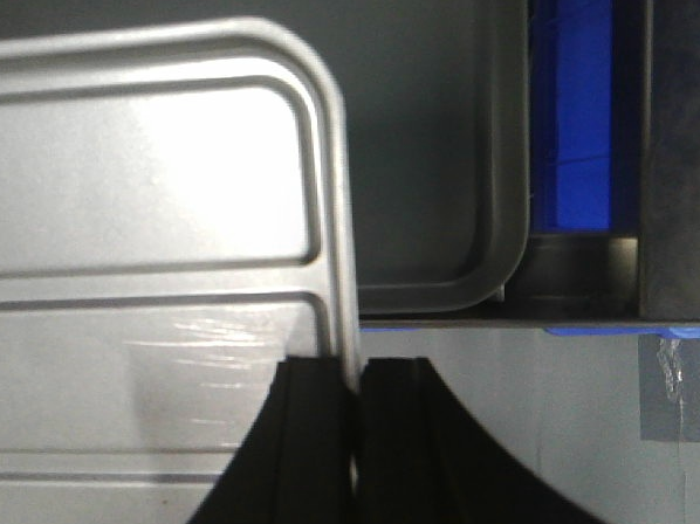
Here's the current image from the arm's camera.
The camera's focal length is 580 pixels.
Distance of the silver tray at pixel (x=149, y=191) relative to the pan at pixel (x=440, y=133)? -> approximately 16.1 centimeters
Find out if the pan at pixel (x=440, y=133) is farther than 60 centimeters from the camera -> no
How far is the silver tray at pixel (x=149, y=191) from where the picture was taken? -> approximately 12.9 centimeters
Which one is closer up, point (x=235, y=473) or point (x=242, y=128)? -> point (x=235, y=473)
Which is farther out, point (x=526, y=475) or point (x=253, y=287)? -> point (x=253, y=287)
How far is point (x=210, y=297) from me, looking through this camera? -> approximately 13.3 centimeters
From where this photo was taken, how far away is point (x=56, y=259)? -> approximately 13.5 centimeters
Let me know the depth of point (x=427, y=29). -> approximately 25.4 centimeters
